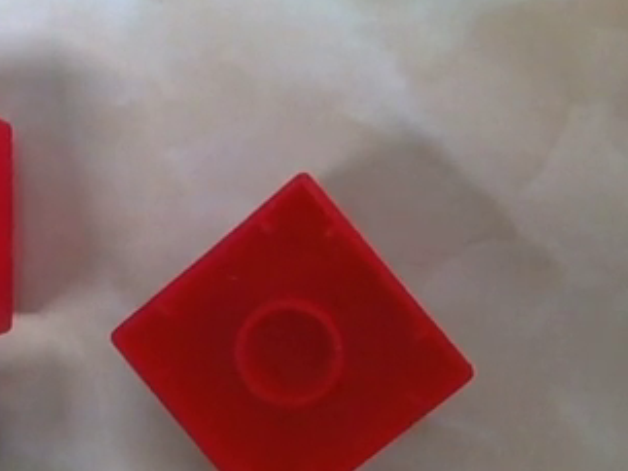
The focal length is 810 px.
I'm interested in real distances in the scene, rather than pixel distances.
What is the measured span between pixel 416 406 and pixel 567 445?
2.9cm

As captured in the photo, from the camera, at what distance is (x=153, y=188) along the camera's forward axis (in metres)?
0.121

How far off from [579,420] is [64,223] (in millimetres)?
82

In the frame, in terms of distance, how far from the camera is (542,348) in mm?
121

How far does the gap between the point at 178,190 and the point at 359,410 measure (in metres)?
0.042

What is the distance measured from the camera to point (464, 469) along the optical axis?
121mm

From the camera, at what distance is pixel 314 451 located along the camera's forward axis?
107mm

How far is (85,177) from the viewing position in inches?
4.78

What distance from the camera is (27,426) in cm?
12.1

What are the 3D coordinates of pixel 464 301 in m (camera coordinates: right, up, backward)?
(0.022, -0.010, -0.121)

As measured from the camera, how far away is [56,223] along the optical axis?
0.398 ft

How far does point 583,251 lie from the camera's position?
0.121 m

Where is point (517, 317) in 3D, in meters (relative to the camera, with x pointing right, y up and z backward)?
(0.029, -0.012, -0.121)

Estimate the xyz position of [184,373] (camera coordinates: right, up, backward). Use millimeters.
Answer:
(-17, -18, -105)

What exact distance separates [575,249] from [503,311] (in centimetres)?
1.3

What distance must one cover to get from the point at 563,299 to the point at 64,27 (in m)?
0.084

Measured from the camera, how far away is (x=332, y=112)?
0.121 meters

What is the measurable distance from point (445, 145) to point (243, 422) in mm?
49
